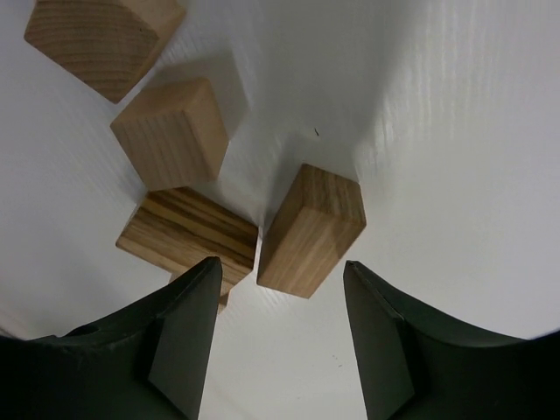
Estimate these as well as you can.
<question>Horizontally speaking, is the wood block at x=319, y=220 right of the tool tip? Answer in JSON.</question>
<answer>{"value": true}</answer>
<question>Along the approach direction, how far is the wood block at x=319, y=220 past the fingertips, in m? No need to be exact. Answer in JSON.</question>
<answer>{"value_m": 0.01}</answer>
